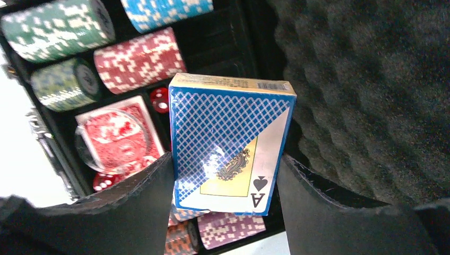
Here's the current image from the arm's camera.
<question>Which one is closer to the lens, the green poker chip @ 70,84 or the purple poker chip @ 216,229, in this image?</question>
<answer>green poker chip</answer>
